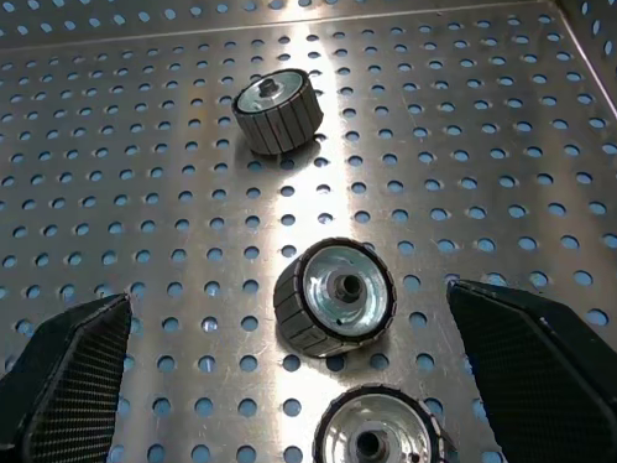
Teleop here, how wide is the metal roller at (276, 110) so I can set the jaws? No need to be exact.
35 millimetres
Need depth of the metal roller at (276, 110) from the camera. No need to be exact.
205 millimetres
